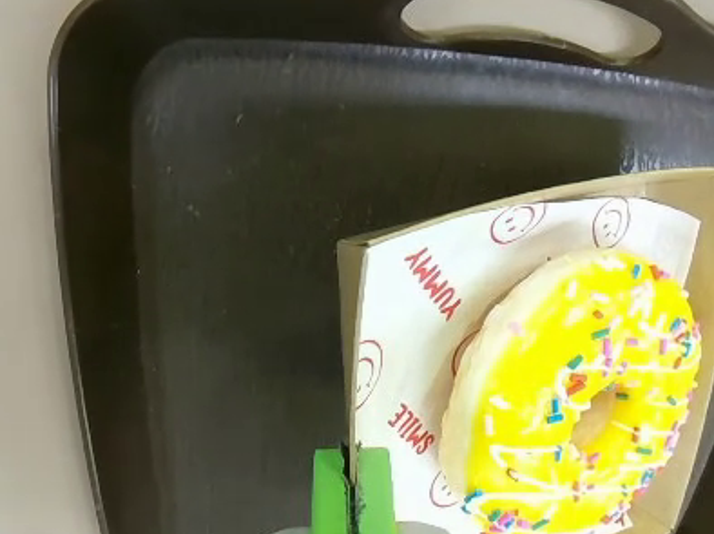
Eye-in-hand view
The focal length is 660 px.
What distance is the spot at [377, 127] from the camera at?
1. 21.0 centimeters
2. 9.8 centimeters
1
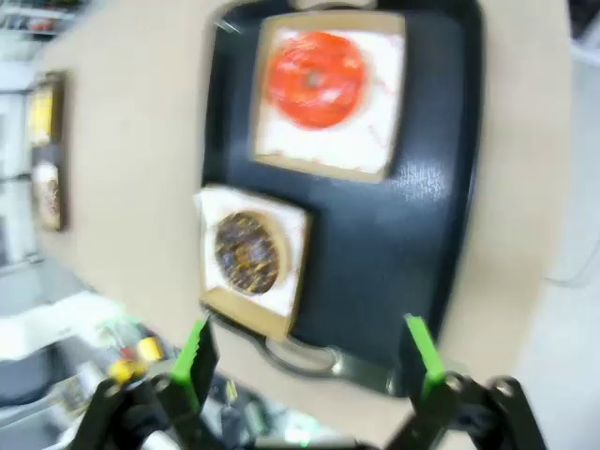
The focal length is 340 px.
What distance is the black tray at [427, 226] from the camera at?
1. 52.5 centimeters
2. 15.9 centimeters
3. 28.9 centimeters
3
